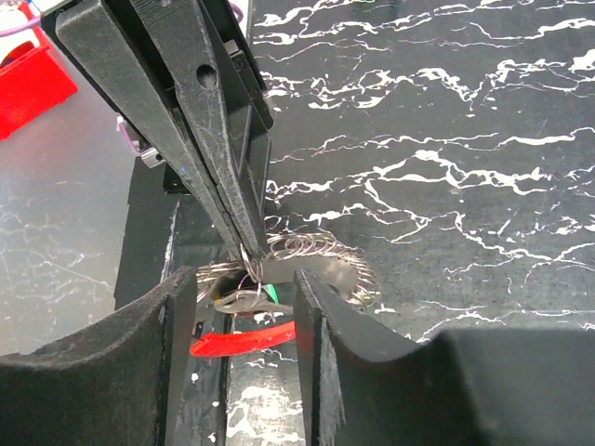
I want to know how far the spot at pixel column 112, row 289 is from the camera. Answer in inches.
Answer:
15.4in
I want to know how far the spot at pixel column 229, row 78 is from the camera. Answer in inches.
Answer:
7.4in
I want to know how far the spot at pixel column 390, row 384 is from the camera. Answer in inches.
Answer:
1.9in
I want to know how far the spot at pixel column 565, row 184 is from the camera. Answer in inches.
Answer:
14.7in
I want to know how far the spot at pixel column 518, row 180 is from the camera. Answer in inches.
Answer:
15.0in
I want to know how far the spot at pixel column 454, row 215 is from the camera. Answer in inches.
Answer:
14.7in
